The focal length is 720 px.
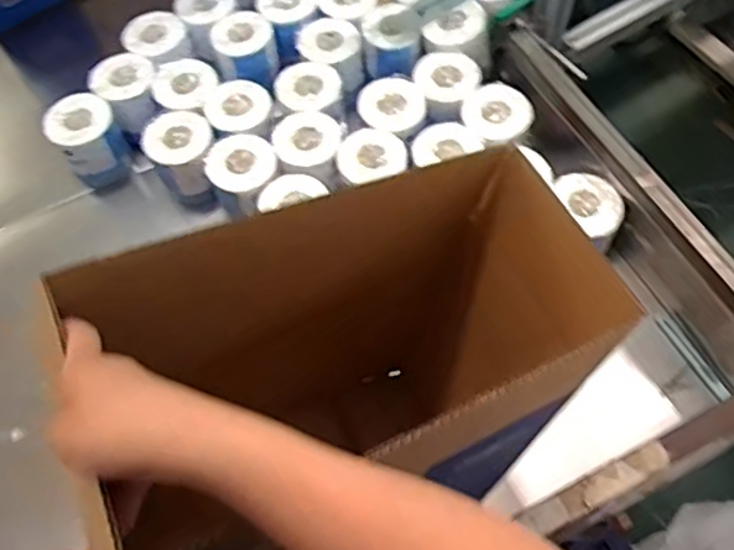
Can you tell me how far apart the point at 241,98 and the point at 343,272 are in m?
0.515

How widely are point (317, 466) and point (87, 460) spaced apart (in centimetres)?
12.2

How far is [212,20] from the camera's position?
1.169 metres

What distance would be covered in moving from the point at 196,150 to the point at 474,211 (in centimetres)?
50.7

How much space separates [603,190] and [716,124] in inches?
58.48

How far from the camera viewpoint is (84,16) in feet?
4.593

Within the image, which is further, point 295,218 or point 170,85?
point 170,85

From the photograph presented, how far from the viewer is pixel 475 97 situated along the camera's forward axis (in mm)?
1048

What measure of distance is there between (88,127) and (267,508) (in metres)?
0.869

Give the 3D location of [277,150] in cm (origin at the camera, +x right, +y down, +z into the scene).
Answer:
(-12.9, -18.1, 102.8)

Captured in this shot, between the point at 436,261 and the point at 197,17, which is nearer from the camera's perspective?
the point at 436,261

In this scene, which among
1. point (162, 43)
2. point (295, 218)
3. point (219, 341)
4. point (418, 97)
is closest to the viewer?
point (295, 218)

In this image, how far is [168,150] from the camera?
1036 millimetres

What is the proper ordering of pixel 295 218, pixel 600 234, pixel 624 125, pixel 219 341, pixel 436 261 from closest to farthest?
1. pixel 295 218
2. pixel 219 341
3. pixel 436 261
4. pixel 600 234
5. pixel 624 125

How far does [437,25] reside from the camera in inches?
42.85

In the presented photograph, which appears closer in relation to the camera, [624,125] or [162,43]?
[162,43]

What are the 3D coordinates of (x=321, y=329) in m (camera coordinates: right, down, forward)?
(-0.046, 0.054, 0.724)

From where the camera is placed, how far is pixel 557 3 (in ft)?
3.551

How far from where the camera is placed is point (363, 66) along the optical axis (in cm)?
111.7

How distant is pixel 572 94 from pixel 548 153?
12.8 centimetres

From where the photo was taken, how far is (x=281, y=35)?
1.143 meters

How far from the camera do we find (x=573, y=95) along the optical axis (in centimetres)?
102.4

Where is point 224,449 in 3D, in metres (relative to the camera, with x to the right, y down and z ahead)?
(-0.068, 0.083, 0.346)
